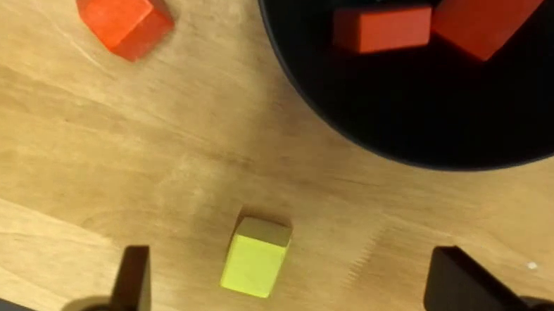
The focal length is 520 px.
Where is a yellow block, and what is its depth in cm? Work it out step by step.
Pixel: (260, 243)
Edges: (245, 293), (266, 221)
Size in the image = sqrt((266 - 245)**2 + (293 - 221)**2) = 75 px
Actual size ~ 4.2 cm
Distance = focal length * actual size / size in the image = 520 * 4.2 / 75 = 29.1 cm
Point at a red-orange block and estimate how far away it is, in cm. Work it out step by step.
Pixel: (379, 28)
Edges: (333, 32), (430, 26)
Size in the image = sqrt((430 - 333)**2 + (32 - 26)**2) = 97 px
Actual size ~ 4.0 cm
Distance = focal length * actual size / size in the image = 520 * 4.0 / 97 = 21.4 cm
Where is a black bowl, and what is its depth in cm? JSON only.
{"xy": [450, 112], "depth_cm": 22.2}
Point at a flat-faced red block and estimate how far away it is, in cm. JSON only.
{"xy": [125, 14], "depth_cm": 22.4}
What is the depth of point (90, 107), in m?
0.279
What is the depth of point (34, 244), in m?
0.317
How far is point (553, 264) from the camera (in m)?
0.292
